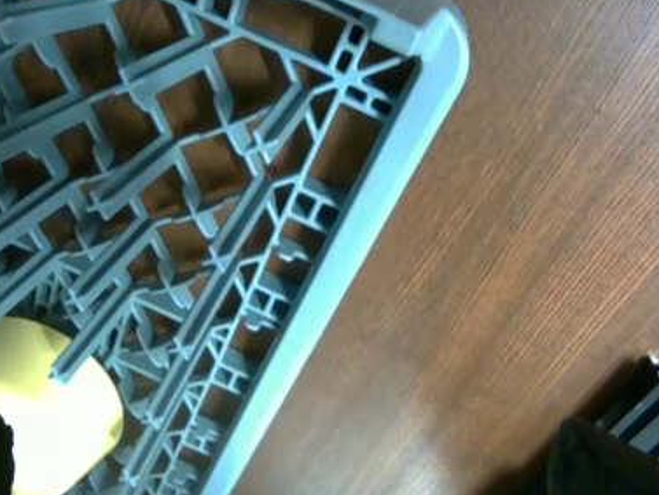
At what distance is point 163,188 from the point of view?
312mm

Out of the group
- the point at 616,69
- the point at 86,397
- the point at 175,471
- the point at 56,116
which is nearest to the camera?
the point at 616,69

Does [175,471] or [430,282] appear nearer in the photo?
[430,282]

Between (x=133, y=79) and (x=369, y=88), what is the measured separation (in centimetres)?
11.3

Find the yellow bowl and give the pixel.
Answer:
[23,432]

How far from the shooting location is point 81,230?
1.046 feet

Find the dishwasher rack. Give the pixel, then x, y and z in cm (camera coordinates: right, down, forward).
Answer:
[388,188], at (2.8, -2.9, 27.9)

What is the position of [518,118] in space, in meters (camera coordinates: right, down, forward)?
(0.088, -0.061, 0.273)

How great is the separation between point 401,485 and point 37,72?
0.350m

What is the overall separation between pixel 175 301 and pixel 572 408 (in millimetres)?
243

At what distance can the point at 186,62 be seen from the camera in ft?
0.881

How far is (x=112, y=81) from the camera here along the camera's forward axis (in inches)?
11.26

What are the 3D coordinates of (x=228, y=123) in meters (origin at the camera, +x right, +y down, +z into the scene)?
(-0.052, -0.063, 0.284)

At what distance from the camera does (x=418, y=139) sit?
0.875 feet

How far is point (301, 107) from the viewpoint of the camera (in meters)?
0.272

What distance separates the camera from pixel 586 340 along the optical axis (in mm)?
325

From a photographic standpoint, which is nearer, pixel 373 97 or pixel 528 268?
pixel 373 97

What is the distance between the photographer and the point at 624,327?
31.7 centimetres

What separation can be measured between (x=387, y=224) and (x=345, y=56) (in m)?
0.092
